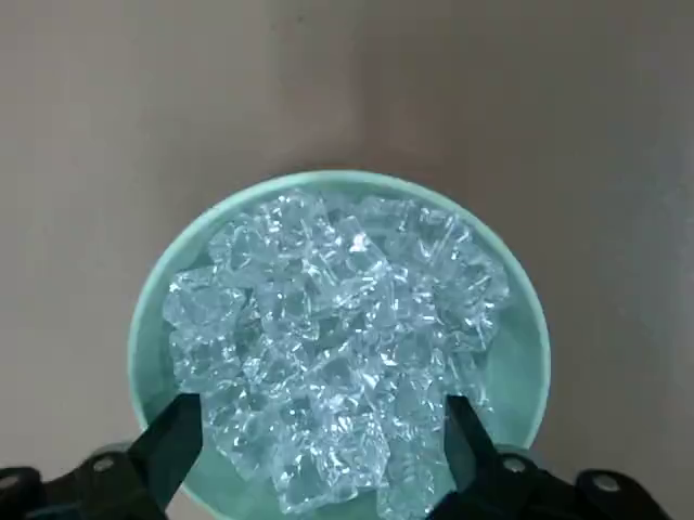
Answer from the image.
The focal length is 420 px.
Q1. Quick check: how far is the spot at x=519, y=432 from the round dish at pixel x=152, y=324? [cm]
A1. ~12.5 cm

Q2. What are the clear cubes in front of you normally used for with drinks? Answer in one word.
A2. Cooling

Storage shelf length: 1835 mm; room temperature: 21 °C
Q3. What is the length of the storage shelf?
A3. 1835 mm

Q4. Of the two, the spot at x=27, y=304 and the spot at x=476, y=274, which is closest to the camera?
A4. the spot at x=476, y=274

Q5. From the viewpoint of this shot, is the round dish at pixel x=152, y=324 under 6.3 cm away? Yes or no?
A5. no

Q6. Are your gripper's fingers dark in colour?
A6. Yes, both of your gripper's fingers are black.

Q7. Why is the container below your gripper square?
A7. It isn't square; the container is round.

